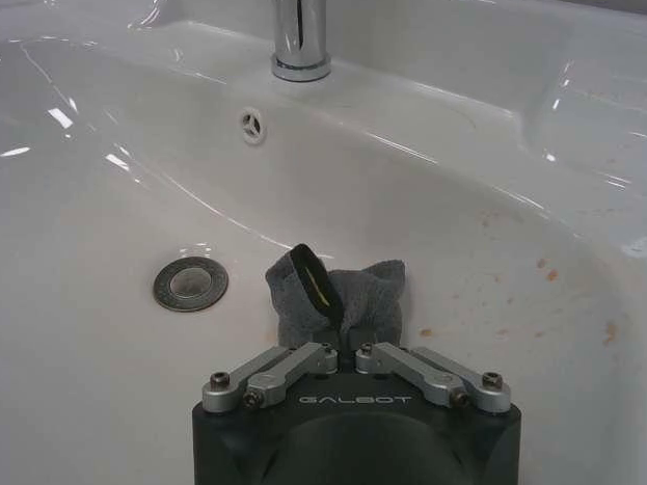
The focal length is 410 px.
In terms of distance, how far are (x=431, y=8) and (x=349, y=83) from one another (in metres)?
0.079

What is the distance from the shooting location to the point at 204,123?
0.348 metres

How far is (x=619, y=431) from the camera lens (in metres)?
0.134

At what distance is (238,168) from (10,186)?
0.216 metres

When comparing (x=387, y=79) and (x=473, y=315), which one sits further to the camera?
(x=387, y=79)

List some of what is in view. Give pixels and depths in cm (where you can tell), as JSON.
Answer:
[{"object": "towel", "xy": [352, 299]}, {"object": "drain", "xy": [189, 283], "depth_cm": 33.3}]

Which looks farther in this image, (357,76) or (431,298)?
(357,76)

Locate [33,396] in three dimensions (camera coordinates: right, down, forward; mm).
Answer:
(-190, 101, 262)

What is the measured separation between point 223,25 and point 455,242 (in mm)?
321

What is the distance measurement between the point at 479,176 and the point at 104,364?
28.0 cm

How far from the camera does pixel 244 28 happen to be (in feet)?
1.288

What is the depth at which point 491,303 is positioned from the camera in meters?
0.227

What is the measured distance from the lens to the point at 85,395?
263mm

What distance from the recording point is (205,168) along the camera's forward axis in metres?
0.365

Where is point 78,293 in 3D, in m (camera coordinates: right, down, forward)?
(-0.195, 0.041, 0.319)

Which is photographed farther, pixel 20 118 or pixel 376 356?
pixel 20 118

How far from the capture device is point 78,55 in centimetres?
39.1

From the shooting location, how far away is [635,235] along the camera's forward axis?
20.2 cm
